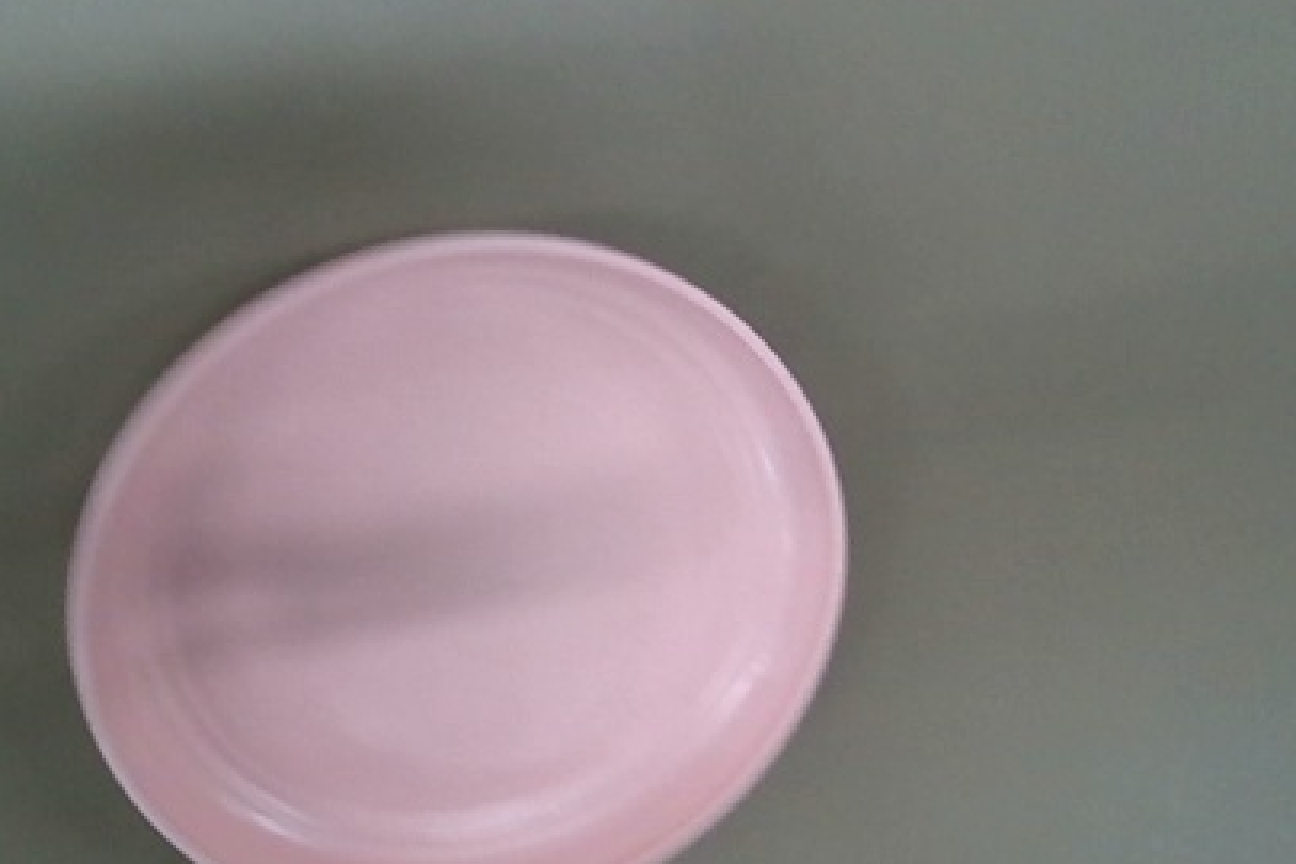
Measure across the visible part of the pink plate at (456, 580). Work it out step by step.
Physical size: about 19.7 cm
Edge pixels: (72, 582), (843, 582)
Size in the image = 843 - 72 = 771 px
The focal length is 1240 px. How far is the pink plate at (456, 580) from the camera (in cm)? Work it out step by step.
Depth = focal length * physical size / size in the image = 1240 * 19.7 / 771 = 31.7 cm
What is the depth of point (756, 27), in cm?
29.8
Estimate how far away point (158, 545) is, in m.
0.301
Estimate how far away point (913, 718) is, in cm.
39.4
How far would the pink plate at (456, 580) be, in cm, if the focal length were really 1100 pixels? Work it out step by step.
Depth = focal length * physical size / size in the image = 1100 * 19.7 / 771 = 28.1 cm
